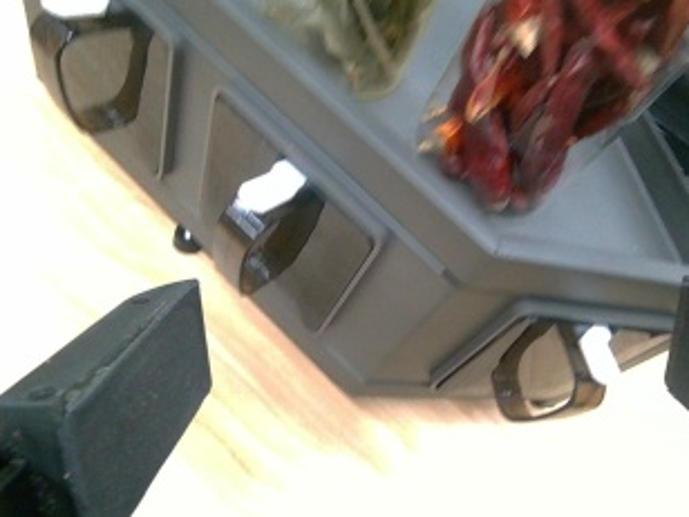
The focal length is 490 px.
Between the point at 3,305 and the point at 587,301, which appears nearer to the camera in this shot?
the point at 587,301

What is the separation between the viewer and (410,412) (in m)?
0.27

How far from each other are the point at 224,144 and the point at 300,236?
4.6 centimetres

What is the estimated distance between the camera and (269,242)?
19.5cm

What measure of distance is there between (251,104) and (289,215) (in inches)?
1.63

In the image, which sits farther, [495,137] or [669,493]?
[669,493]

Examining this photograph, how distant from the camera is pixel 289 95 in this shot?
0.16 meters

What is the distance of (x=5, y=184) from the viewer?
0.27 metres

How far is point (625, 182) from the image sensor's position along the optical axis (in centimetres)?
22.8

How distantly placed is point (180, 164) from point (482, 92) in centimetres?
14.8

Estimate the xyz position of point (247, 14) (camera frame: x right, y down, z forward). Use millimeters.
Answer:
(-32, -81, 165)

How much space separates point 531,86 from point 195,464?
0.21m

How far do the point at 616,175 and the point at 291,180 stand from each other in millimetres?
163

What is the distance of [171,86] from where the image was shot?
0.656 ft

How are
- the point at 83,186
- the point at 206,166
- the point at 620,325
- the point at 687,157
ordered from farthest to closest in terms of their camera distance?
the point at 687,157 > the point at 83,186 > the point at 206,166 > the point at 620,325

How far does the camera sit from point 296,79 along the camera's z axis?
159 millimetres

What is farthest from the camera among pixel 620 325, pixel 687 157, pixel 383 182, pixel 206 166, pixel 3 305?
pixel 687 157

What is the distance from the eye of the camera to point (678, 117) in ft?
3.46

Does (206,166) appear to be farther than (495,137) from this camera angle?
Yes

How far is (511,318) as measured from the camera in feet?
0.57

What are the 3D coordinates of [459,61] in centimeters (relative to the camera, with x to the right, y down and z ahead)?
(4.1, -7.0, 16.9)

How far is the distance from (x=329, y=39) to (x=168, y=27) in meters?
0.06

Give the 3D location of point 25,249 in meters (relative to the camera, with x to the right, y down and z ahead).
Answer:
(-0.158, -0.004, 0.257)
